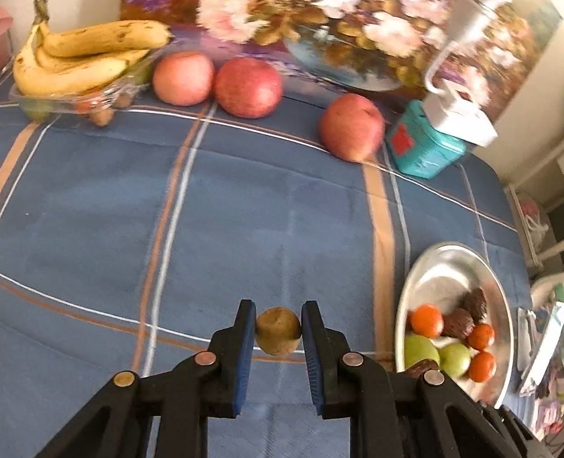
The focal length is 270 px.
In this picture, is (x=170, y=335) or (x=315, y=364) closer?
(x=315, y=364)

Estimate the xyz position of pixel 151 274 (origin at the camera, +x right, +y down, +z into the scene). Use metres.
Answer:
(-0.104, 0.036, 0.193)

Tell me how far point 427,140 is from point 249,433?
0.359 m

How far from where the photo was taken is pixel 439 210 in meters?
0.334

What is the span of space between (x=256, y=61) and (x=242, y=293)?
249mm

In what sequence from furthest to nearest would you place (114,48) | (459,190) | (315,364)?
(459,190) → (114,48) → (315,364)

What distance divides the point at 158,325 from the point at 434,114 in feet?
1.185

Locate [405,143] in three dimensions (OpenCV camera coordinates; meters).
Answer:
(0.166, -0.115, 0.321)

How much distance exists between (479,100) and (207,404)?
48.2 centimetres

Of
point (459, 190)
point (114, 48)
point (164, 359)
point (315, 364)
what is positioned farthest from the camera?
point (459, 190)

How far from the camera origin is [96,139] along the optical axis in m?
0.225

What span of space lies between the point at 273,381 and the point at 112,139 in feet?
0.915

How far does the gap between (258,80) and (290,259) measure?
19.1 cm

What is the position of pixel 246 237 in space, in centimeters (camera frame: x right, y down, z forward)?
(-3.0, 0.7, 23.0)

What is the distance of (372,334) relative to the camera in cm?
22.6

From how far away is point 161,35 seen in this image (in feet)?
0.657

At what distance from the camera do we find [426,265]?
0.253 m

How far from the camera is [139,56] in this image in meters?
0.228

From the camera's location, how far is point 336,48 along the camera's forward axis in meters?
0.279

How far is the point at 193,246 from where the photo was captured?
214 millimetres

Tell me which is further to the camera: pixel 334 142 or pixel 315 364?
pixel 334 142

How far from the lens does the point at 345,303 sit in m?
0.232

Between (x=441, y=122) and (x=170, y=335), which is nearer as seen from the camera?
(x=170, y=335)
